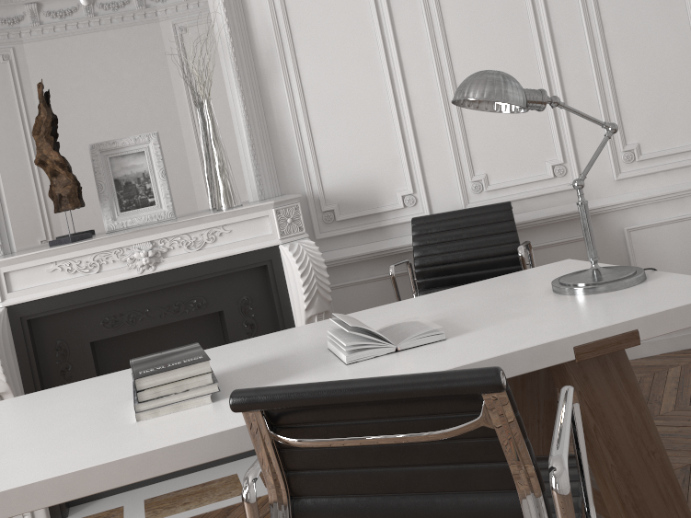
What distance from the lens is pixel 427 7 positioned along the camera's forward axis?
3979 millimetres

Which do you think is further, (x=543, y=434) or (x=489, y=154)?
(x=489, y=154)

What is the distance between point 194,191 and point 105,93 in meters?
0.64

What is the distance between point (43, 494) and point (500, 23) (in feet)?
10.3

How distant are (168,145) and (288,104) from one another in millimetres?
633

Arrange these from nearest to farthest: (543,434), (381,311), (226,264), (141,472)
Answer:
(141,472)
(543,434)
(381,311)
(226,264)

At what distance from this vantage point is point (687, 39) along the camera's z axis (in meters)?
4.01

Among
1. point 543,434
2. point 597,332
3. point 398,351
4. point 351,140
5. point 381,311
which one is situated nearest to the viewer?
point 597,332

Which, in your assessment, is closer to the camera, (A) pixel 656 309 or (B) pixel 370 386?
(B) pixel 370 386

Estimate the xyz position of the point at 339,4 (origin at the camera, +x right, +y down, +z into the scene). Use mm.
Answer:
(-29, -1276, 3980)

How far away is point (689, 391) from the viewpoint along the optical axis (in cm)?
363

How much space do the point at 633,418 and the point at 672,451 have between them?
105cm

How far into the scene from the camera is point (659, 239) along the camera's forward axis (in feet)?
13.5

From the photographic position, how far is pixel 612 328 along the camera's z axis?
2050 mm

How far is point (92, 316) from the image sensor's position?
3613 millimetres

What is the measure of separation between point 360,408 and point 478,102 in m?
1.38

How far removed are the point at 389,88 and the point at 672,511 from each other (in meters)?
2.42

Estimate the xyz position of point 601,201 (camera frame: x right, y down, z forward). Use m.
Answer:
(1.27, -0.29, 4.10)

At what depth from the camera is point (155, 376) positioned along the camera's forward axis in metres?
2.00

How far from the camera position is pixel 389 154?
4.08m

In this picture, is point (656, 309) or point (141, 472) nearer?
point (141, 472)

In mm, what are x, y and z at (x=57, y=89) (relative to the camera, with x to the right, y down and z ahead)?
(-1367, -799, 3737)

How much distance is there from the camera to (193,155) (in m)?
3.93
